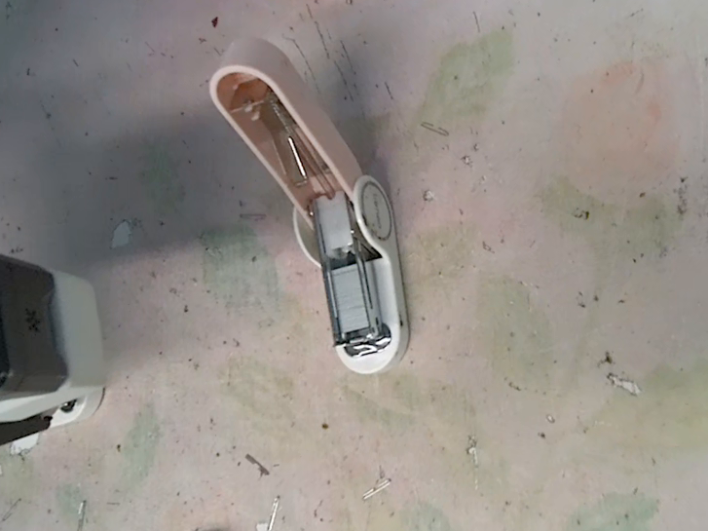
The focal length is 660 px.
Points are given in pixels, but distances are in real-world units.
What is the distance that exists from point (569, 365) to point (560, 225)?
0.047 metres

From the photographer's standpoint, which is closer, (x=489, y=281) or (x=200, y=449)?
(x=489, y=281)

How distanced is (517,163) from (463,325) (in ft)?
0.195

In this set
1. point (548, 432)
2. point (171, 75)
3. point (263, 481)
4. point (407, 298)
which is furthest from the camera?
point (171, 75)

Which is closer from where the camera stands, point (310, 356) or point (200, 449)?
point (310, 356)

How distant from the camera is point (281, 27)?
30.0cm

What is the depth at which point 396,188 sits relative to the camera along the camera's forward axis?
0.857 feet

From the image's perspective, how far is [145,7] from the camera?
0.341 meters

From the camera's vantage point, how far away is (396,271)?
252 millimetres

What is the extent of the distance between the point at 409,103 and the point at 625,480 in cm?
15.4

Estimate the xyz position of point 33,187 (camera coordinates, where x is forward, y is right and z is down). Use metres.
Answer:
(0.360, -0.140, -0.033)

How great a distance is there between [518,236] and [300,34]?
0.421 ft

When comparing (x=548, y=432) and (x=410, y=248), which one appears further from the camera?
(x=410, y=248)

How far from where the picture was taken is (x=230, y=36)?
1.028 feet

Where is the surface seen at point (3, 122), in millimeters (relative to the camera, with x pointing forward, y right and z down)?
(377, -158, -64)

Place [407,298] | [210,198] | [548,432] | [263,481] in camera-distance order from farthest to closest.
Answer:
[210,198], [263,481], [407,298], [548,432]

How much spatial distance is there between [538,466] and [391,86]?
14.8cm

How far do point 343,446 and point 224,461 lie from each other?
2.11 inches

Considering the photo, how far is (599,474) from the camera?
0.206 meters

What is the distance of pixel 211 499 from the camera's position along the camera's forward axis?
0.285m

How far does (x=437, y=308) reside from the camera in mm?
245

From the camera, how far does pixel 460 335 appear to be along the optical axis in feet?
0.784

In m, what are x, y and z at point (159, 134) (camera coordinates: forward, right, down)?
(0.326, -0.079, -0.053)
